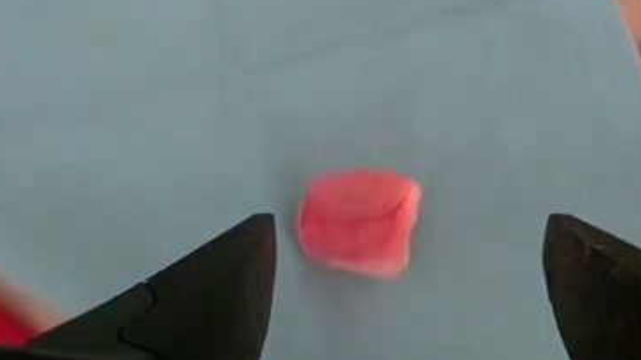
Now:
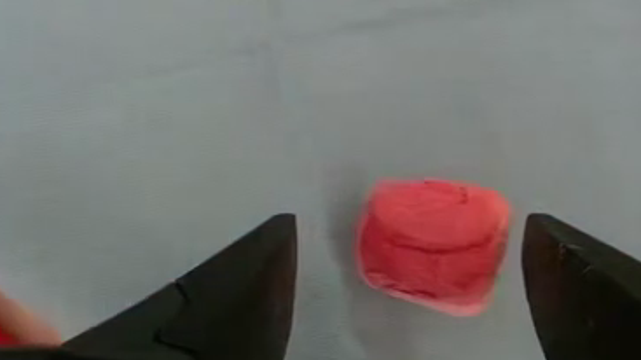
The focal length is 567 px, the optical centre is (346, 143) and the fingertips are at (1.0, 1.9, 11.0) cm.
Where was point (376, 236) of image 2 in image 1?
[313, 217]
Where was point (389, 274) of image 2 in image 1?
[320, 239]
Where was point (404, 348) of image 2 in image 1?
[342, 305]
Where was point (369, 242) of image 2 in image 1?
[307, 221]
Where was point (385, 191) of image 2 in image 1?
[319, 182]
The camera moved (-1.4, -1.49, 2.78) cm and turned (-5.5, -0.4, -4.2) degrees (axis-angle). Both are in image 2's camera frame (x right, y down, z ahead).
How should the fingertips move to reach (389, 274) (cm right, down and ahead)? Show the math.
In image 1: (320, 239)
Lens distortion: small
Without the rotation = (320, 239) rotated by (5.5, 0.4, 4.2) degrees = (319, 182)
Shift in y = 182 − 274 = -92 px
Pixels from centre = 182 − 143 = 39 px
Depth = (focal length × move down − pixels from centre × move ahead) ÷ shift = (567 × (-1.49) − 39 × 2.78) ÷ (-92) = (-844.83 − 108.42) ÷ (-92) = -953.25 ÷ (-92) = 10.4 cm
Right of the camera = (x − centre x) × depth ÷ focal length = (389 − 346) × 10.4 ÷ 567 = 0.8 cm
Down from the camera = (y − centre y) × depth ÷ focal length = (274 − 143) × 10.4 ÷ 567 = 2.4 cm
Offset = (right, down, depth) − fingertips = (0.8, 2.4, 10.4) − (1.0, 1.9, 11.0) = (-0.2, 0.5, -0.6) cm
Is that point where the fingertips would close? yes
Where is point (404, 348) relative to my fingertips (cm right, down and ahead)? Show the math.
In image 1: (342, 305)
Lens distortion: small
Without the rotation = (342, 305) rotated by (5.5, 0.4, 4.2) degrees = (336, 247)
Shift in y = 247 − 348 = -101 px
Pixels from centre = 247 − 143 = 104 px
Depth = (focal length × move down − pixels from centre × move ahead) ÷ shift = (567 × (-1.49) − 104 × 2.78) ÷ (-101) = (-844.83 − 289.12) ÷ (-101) = -1133.95 ÷ (-101) = 11.2 cm
Right of the camera = (x − centre x) × depth ÷ focal length = (404 − 346) × 11.2 ÷ 567 = 1.1 cm
Down from the camera = (y − centre y) × depth ÷ focal length = (348 − 143) × 11.2 ÷ 567 = 4.0 cm
Offset = (right, down, depth) − fingertips = (1.1, 4.0, 11.2) − (1.0, 1.9, 11.0) = (0.1, 2.1, 0.2) cm
Is that point where the fingertips would close? no
